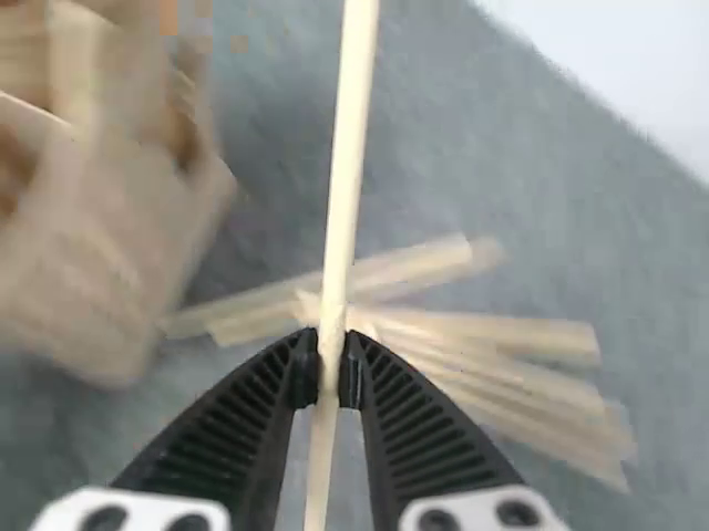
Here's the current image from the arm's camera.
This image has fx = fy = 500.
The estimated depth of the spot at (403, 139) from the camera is 366 millimeters.
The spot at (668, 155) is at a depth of 389 millimeters.
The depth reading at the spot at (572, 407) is 313 millimeters.
